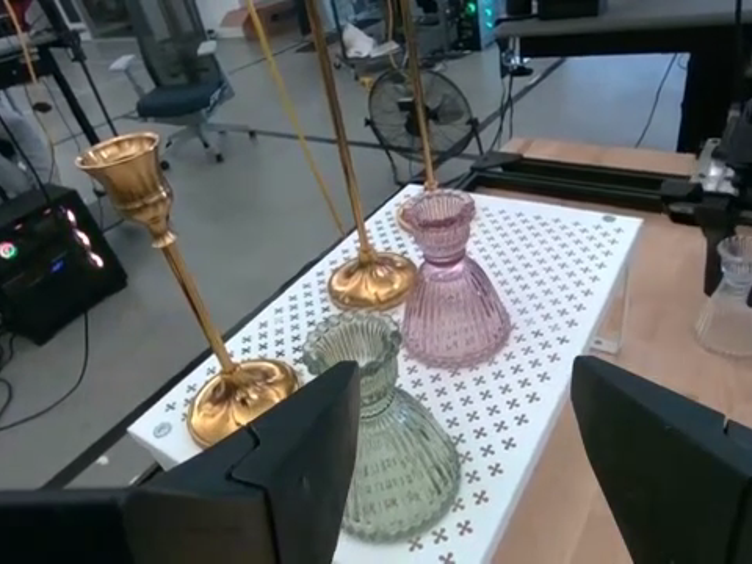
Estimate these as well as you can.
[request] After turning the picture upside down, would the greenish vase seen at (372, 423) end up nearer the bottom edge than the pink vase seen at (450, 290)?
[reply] no
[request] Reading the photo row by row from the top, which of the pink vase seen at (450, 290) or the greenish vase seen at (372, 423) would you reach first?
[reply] the pink vase
